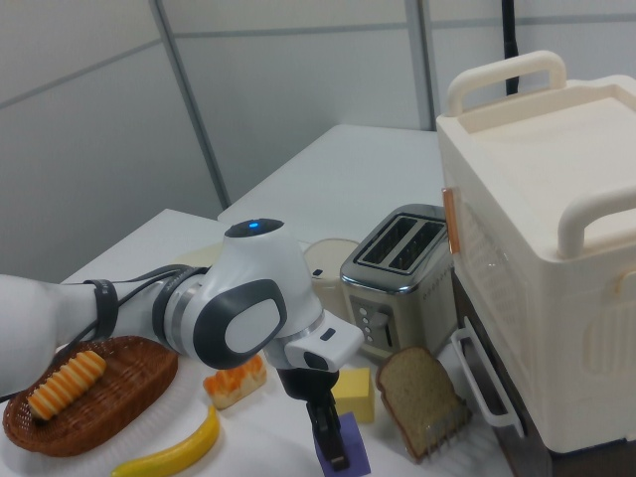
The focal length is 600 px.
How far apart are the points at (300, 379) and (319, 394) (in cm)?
3.3
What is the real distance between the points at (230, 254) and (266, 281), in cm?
5.0
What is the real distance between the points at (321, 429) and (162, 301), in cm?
24.7
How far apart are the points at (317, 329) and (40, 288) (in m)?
0.314
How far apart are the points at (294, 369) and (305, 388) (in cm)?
2.7
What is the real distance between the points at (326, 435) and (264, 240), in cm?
25.8
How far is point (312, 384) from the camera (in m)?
0.739
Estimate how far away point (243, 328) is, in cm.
63.1
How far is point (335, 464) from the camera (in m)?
0.786
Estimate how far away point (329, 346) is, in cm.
69.2
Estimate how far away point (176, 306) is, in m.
0.650
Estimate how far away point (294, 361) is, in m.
0.709
